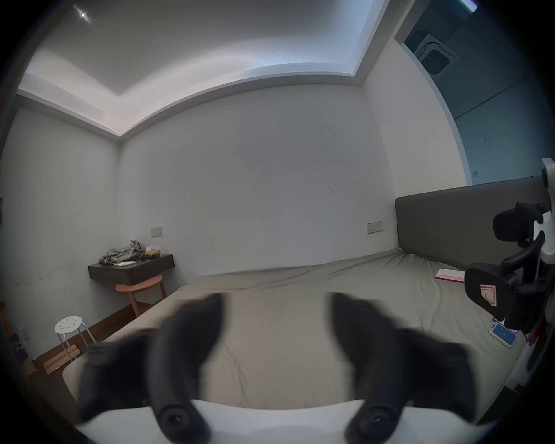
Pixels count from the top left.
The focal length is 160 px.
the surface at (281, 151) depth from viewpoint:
1.40 m.
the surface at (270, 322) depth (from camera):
0.67 m.
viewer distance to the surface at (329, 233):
1.40 m.
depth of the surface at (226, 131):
1.41 m.
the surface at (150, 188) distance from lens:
1.46 m.
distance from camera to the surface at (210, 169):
1.43 m.
